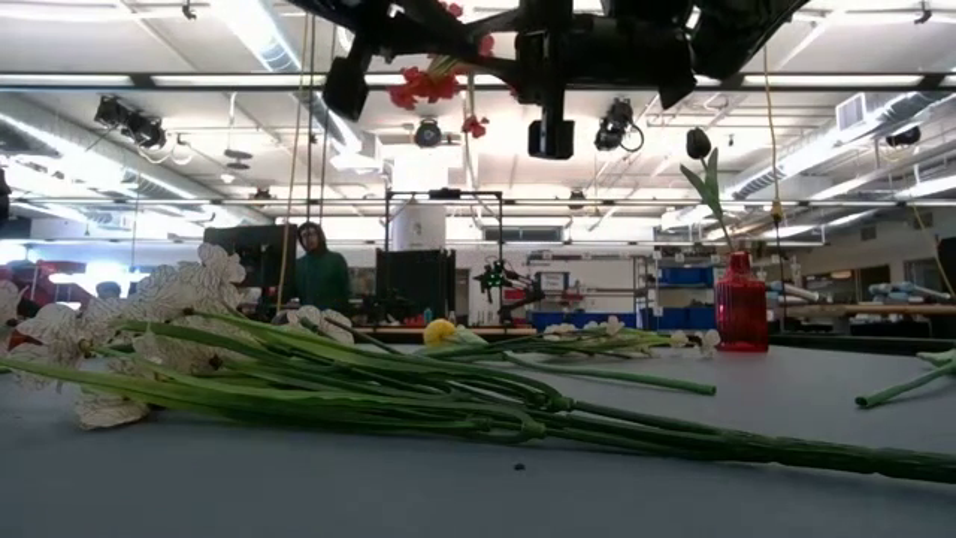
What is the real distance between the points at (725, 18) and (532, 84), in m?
0.170
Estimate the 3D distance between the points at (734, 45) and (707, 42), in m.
0.021
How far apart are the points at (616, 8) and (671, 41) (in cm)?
6.5
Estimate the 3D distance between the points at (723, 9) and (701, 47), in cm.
3.3
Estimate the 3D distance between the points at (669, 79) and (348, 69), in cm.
28.4
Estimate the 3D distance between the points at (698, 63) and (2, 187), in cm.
60.8
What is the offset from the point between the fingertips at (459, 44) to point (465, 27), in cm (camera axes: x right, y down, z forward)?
0.5, -0.9, -0.8
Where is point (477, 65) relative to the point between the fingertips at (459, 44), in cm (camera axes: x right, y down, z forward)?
1.4, 1.7, 0.0
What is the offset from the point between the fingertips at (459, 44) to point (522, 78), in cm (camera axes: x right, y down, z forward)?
5.0, 2.6, 0.3
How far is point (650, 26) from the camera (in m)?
0.418
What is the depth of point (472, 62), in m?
0.386
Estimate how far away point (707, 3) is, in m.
0.405
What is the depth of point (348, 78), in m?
0.372
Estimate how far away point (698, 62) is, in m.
0.448
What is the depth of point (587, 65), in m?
0.399
